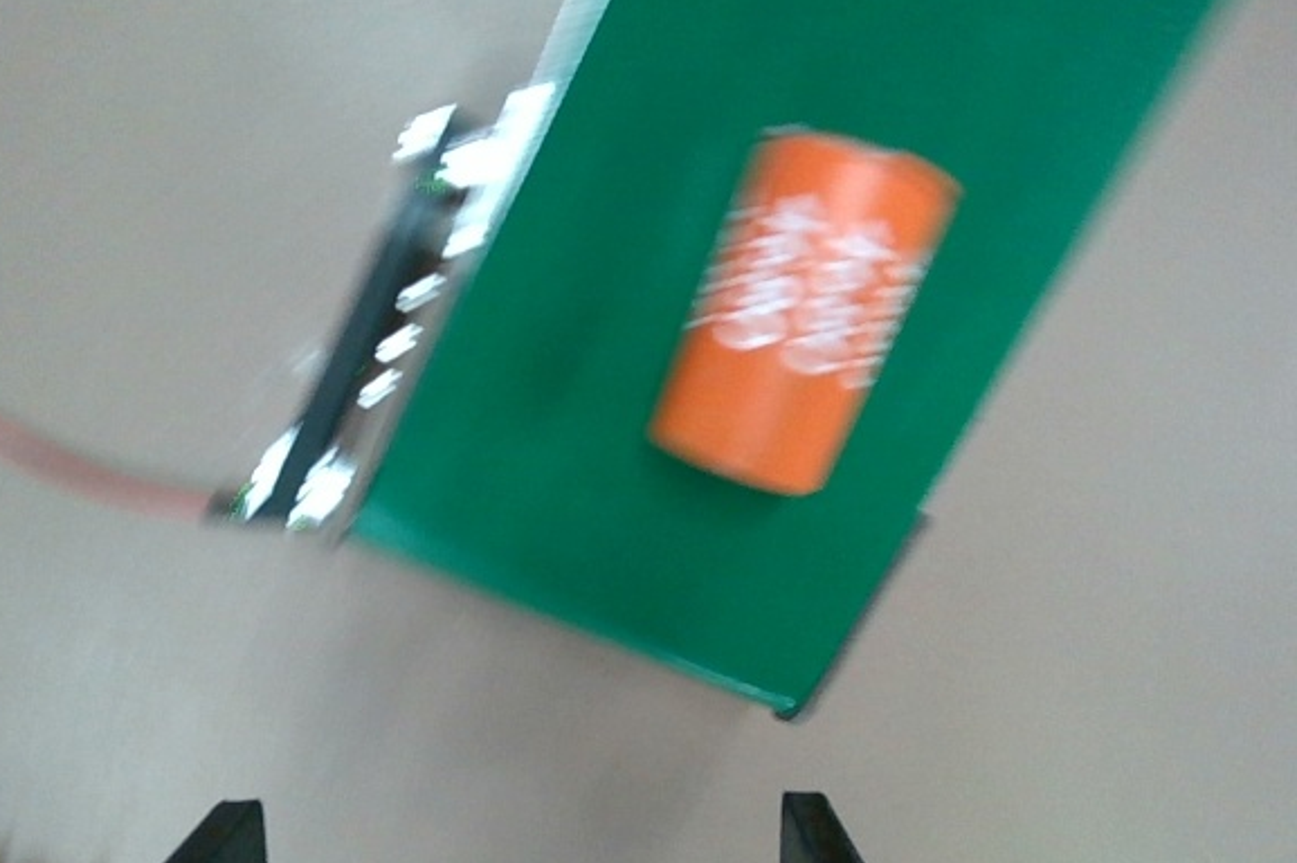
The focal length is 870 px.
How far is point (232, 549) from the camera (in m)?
0.312
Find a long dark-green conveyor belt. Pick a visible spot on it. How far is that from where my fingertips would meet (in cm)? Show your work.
Where the fingertips would meet: pixel (530, 815), depth ≈ 16.4 cm
Long dark-green conveyor belt: pixel (556, 410), depth ≈ 24.0 cm
Ahead = object depth − fingertip depth = 24.0 − 16.4 = 7.6 cm
Right of the fingertips ≈ 0.2 cm
Down from the fingertips ≈ -8.3 cm
Distance = √(ahead² + right² + down²) = √(7.6² + 0.2² + (-8.3)²) = 11.3 cm
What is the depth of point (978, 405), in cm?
24.6
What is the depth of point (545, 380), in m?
0.237
